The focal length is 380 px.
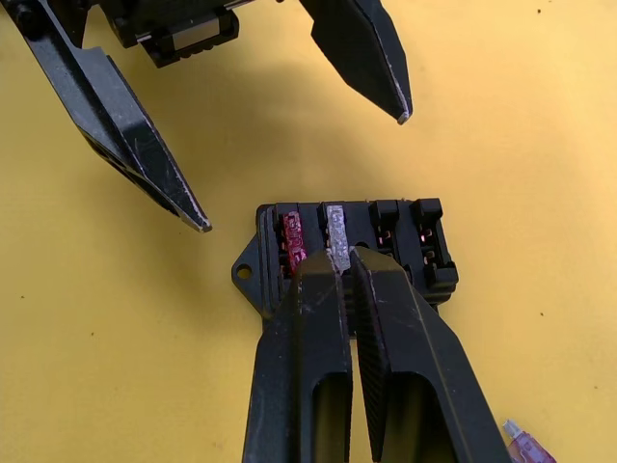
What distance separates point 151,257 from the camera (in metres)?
0.132

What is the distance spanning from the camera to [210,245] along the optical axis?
138mm

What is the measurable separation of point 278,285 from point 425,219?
0.181 ft

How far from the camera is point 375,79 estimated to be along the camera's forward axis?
0.130 m

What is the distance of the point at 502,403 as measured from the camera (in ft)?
0.441

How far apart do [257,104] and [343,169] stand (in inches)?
1.84

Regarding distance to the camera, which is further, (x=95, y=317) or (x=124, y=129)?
(x=95, y=317)

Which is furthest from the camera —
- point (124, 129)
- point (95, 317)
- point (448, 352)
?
point (95, 317)

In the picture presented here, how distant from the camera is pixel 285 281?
124 millimetres

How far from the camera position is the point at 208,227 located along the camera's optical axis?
0.324 ft

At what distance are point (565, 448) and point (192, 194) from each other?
15.2 cm

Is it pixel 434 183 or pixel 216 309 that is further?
pixel 434 183

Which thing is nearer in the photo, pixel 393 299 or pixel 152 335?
pixel 393 299

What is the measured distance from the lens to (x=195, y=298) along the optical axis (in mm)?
130

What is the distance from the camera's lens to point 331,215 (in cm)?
12.5

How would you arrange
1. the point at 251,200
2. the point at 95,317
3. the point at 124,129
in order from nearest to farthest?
the point at 124,129
the point at 95,317
the point at 251,200

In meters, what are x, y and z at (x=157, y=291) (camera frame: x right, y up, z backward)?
(-0.053, -0.022, -0.129)

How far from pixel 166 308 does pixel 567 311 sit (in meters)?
0.155

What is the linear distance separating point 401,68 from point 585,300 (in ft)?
0.399

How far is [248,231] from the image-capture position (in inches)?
5.66

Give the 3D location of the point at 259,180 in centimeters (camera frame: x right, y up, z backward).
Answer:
(-2.1, 1.9, -15.2)

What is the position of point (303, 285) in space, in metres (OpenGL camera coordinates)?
(-0.002, -0.011, -0.074)

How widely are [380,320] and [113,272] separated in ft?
0.328
